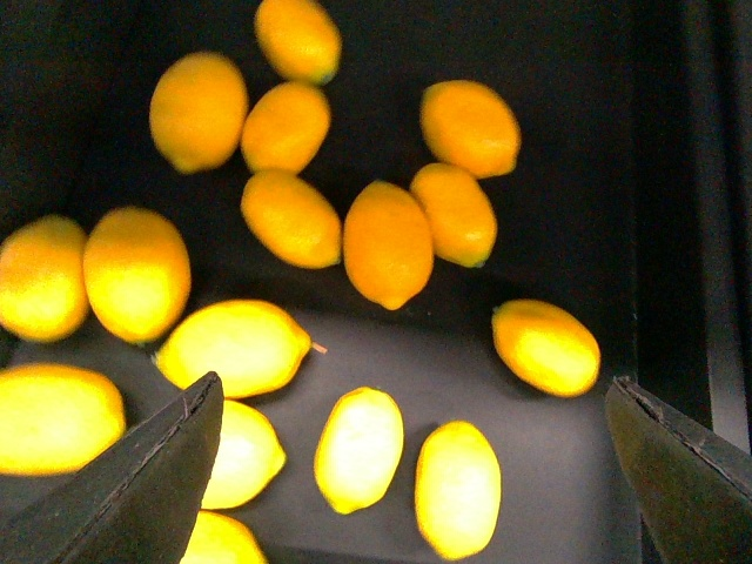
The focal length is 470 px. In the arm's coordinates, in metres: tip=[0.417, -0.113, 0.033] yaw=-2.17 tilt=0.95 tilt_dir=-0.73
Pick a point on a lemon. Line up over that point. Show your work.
Lemon: pixel (358, 449)
Spot straight below the gripper: (323, 453)
Gap right in the image: about 0.020 m
Gap up in the image: about 0.003 m
Image right, in the arm's axes = (cos(yaw), sin(yaw)) = (cos(-2.17), sin(-2.17)) = (-0.564, -0.826)
Image up, in the arm's axes = (-sin(yaw), cos(yaw)) = (0.826, -0.564)
Move = gap right * image right + gap up * image up = 0.020 * (-0.564, -0.826) + 0.003 * (0.826, -0.564) = (-0.009, -0.018) m
Goal = tip + move = (0.417, -0.113) + (-0.009, -0.018) = (0.408, -0.131) m
Length of the move = sqrt((-0.009)^2 + (-0.018)^2) = 0.02012 m
Lined up to begin with (within 0.02 m)? 0.02012 >= 0.02, so no
